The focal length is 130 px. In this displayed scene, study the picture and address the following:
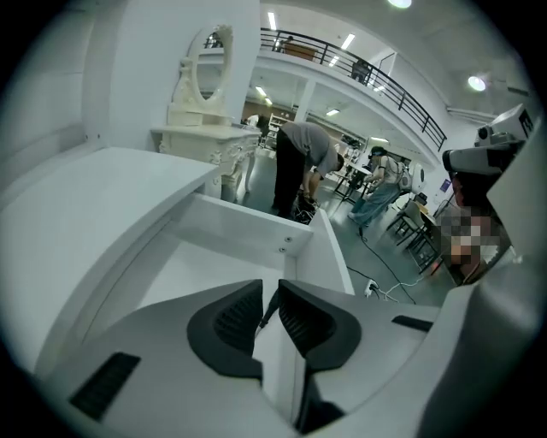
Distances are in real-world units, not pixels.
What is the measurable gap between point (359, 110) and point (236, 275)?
5.15 m

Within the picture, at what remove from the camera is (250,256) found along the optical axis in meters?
0.24

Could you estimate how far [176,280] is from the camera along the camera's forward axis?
16.1 centimetres

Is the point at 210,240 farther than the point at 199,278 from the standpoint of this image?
Yes

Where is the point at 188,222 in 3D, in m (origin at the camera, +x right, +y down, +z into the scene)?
(-0.171, 0.013, 0.238)

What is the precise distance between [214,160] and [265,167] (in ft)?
8.23

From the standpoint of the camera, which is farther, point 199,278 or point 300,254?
point 300,254

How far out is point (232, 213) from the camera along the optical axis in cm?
21.6

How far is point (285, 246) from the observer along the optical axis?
248mm

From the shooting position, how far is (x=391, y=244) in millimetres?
1876

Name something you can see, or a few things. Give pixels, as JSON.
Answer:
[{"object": "screwdriver", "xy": [270, 310]}]

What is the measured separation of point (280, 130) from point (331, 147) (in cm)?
43.4

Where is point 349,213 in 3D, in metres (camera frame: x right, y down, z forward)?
(1.446, -0.062, 2.254)

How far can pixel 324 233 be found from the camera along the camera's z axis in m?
0.19

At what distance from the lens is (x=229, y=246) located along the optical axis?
0.789 ft

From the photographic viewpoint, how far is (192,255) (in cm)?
20.4

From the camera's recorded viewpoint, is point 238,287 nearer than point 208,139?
Yes

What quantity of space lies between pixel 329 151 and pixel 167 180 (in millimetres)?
1122
